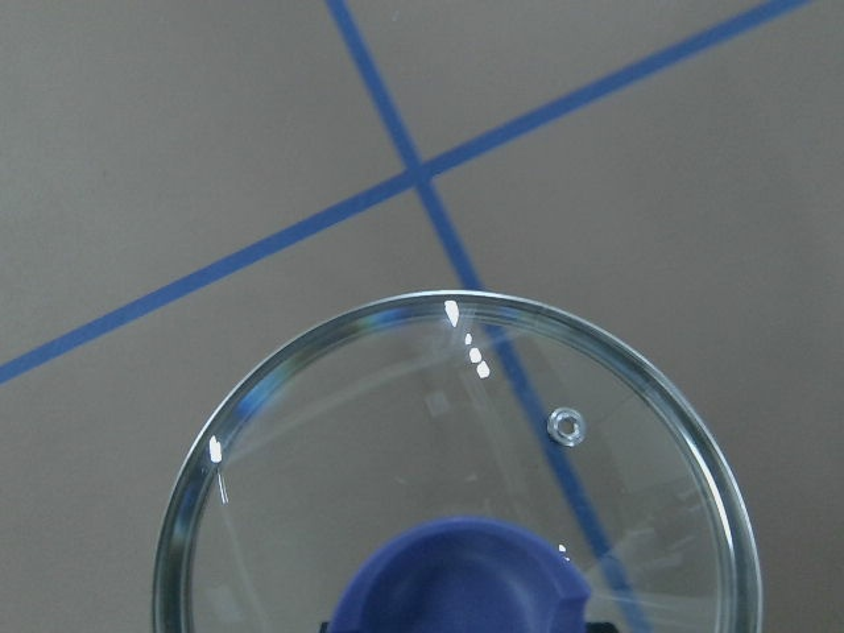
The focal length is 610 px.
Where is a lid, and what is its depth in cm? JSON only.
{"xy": [426, 408], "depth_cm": 32.5}
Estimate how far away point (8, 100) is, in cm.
37.4
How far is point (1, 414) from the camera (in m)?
0.362
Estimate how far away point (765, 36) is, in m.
0.326
